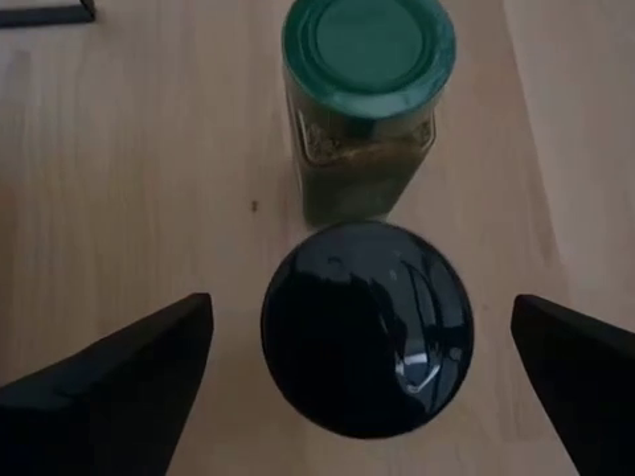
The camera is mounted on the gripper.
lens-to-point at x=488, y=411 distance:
19 cm
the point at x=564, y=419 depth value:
9 cm
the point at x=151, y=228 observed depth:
21 cm
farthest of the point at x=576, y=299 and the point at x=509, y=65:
The point at x=509, y=65
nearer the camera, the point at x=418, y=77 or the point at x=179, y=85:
The point at x=418, y=77
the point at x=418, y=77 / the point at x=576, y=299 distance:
16 cm
